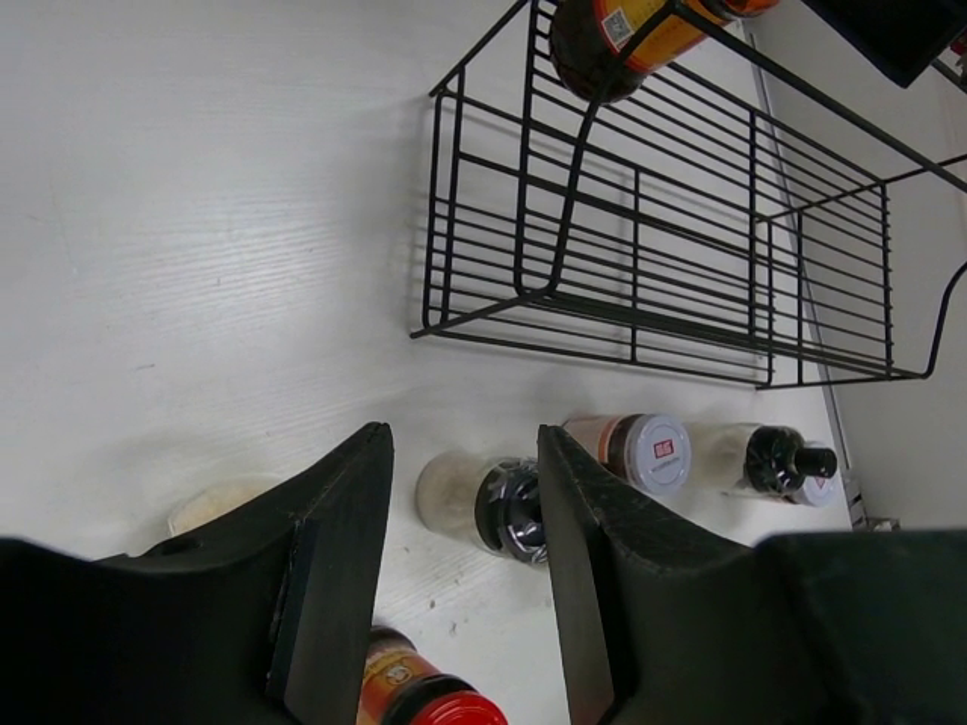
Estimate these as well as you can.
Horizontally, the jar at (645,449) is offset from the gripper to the right.
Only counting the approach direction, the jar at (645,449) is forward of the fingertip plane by 145 mm.
